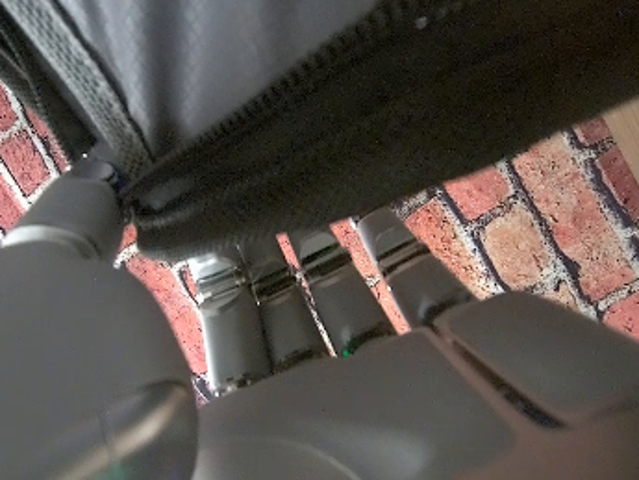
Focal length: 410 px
Give me the range from the camera to the spot at pixel (571,265). -> The distance from the camera to the spot at pixel (571,265) comes out to 53.2 centimeters.
how far between the spot at pixel (638,151) and the spot at pixel (571,265) -> In the real scene, the spot at pixel (638,151) and the spot at pixel (571,265) are separated by 12.4 centimeters, point to point.
the depth at the spot at pixel (595,219)? -> From where the picture was taken, the spot at pixel (595,219) is about 52.8 centimeters away.
